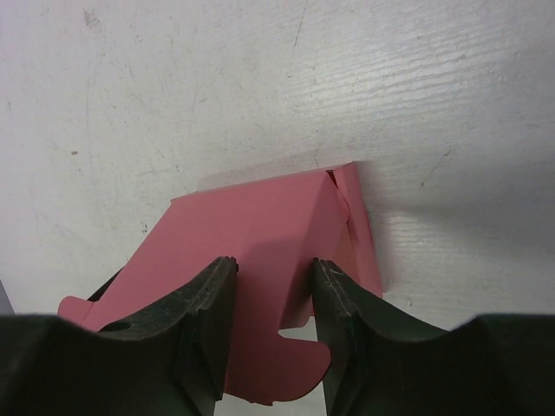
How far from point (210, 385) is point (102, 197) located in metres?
0.29

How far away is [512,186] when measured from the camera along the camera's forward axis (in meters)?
0.15

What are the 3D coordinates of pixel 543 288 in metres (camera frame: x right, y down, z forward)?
(0.120, 0.037, 0.152)

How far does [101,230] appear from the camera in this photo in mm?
351

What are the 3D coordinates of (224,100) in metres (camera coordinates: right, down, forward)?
(-0.033, -0.067, 0.217)

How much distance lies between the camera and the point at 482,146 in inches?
5.83

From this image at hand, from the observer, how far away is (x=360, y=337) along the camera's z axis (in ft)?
0.22

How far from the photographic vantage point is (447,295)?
0.579 feet

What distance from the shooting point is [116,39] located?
0.830 feet

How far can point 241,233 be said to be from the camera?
0.17m

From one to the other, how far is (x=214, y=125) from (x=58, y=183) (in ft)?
0.81

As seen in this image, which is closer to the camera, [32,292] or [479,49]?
[479,49]

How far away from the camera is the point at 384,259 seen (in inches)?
7.46

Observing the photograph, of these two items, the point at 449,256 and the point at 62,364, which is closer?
the point at 62,364

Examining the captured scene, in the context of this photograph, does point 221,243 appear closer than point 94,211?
Yes

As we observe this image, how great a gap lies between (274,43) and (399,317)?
16.1 cm

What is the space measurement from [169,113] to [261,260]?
0.15 meters

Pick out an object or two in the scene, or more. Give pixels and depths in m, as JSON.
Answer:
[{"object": "lid panel", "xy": [260, 225], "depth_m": 0.162}]
